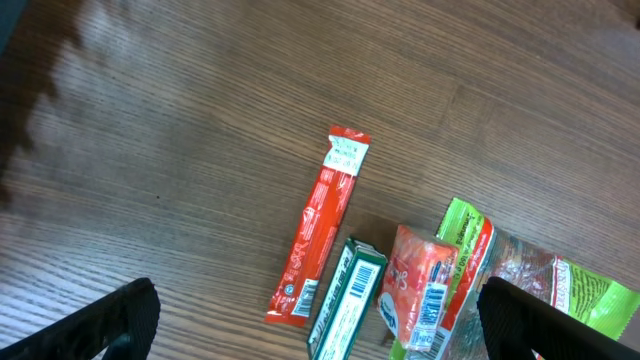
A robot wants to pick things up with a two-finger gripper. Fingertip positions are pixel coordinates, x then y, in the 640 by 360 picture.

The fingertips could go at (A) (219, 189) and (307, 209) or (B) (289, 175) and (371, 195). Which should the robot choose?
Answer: B

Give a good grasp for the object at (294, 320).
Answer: [[301, 183], [358, 203]]

